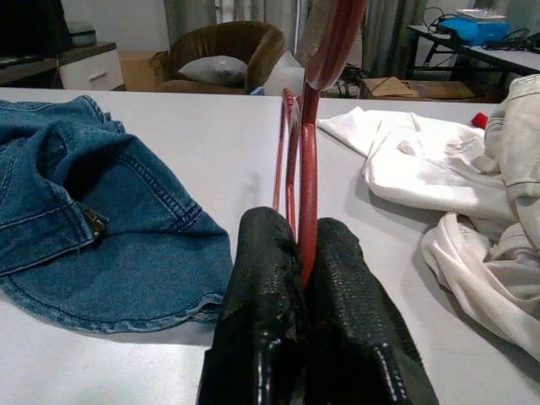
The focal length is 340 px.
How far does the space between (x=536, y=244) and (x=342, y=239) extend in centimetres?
18.8

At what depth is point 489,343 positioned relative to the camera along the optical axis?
0.668 feet

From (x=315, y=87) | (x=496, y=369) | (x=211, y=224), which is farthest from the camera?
(x=211, y=224)

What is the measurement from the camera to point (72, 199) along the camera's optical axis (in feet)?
0.788

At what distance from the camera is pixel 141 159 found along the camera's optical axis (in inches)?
10.14

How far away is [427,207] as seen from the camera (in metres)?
0.300

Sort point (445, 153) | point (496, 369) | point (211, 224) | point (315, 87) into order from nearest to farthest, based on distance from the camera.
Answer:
point (315, 87) < point (496, 369) < point (211, 224) < point (445, 153)

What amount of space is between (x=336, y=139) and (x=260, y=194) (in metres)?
0.185

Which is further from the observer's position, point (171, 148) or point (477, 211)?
point (171, 148)

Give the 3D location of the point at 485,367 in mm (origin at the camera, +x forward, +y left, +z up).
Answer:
(191, -121, -94)

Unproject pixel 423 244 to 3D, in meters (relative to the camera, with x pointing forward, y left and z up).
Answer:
(0.274, -0.125, -0.036)

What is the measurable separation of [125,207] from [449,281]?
0.773ft

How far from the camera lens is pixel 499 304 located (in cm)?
19.8

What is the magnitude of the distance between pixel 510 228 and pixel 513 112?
12.4 centimetres

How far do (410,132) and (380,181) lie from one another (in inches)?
6.39

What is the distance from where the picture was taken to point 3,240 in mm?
230

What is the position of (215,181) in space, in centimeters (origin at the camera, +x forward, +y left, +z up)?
(37.2, 5.9, 2.0)

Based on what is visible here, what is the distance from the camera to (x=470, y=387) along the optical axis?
18.1 centimetres

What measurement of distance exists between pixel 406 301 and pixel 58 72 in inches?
65.31

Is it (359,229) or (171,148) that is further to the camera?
(171,148)

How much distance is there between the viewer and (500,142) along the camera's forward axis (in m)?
0.286

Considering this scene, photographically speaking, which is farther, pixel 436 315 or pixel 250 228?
pixel 436 315

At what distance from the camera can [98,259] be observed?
0.799ft
